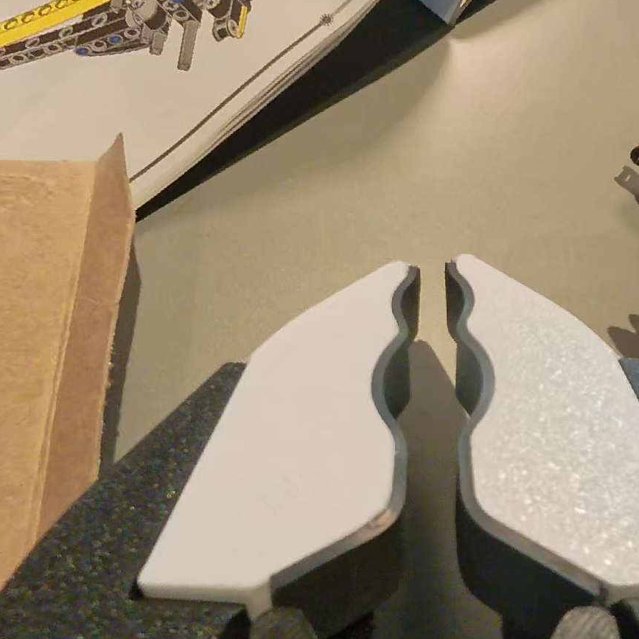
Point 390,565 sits 0.074 metres from the camera.
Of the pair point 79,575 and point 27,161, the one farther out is point 27,161.
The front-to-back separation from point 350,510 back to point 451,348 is 0.092 metres.
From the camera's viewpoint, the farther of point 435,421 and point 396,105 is point 396,105.
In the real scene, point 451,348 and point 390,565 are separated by 0.098 metres, point to point.
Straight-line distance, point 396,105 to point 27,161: 0.109 metres.
